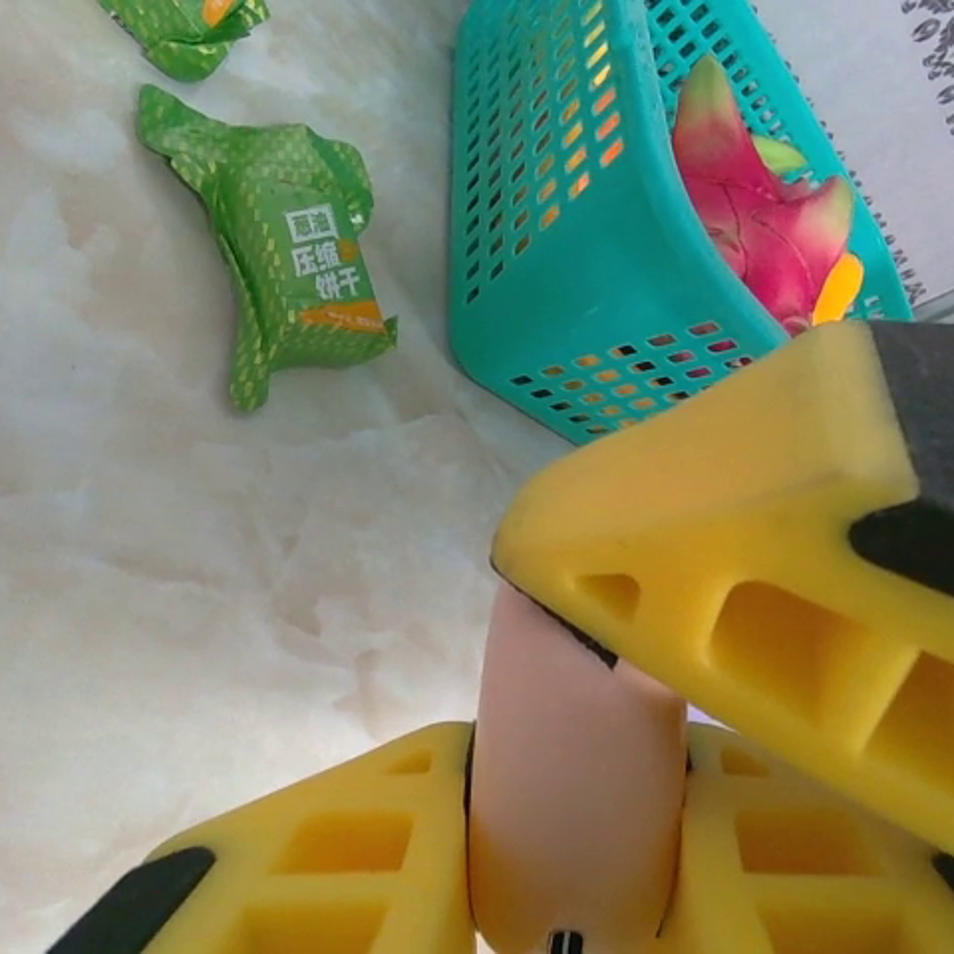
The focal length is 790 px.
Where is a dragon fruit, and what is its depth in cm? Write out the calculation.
Location: (780, 233)
Opposite edges: (679, 118), (832, 271)
Apparent span = sqrt((832 - 679)^2 + (271 - 118)^2) = 216 px
Physical span ≈ 9.1 cm
Distance = focal length * physical span / apparent span = 790 * 9.1 / 216 = 33.3 cm
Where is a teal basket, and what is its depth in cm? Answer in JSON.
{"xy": [599, 307], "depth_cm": 21.8}
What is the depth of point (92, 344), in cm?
16.7
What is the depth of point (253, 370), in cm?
18.8
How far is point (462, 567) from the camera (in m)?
0.237
